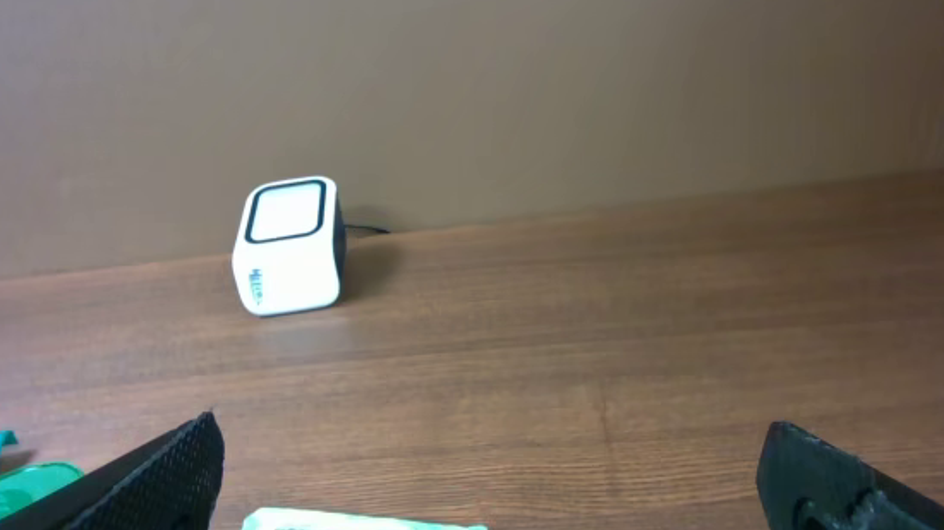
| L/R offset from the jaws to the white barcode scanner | Left by 179 mm |
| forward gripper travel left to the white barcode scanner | 380 mm |
